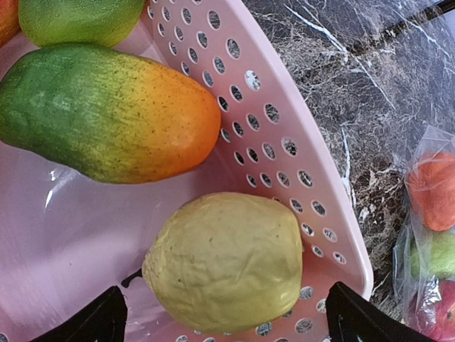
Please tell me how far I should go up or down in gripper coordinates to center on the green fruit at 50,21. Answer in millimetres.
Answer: Up: 119 mm.
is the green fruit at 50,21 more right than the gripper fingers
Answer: Nope.
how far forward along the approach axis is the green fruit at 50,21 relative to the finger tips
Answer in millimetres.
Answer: Around 39 mm.
